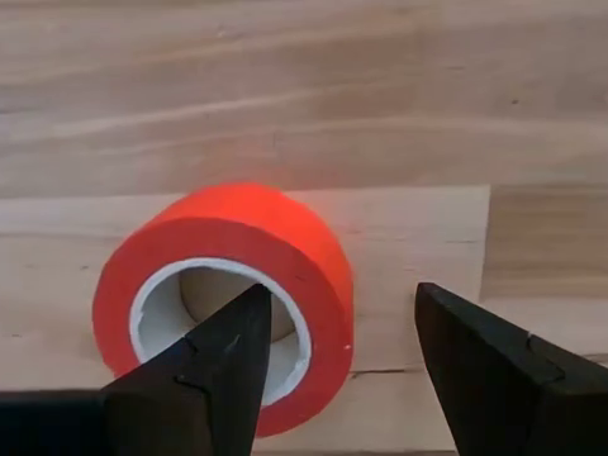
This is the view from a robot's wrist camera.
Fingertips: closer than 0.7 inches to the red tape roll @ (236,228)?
No.

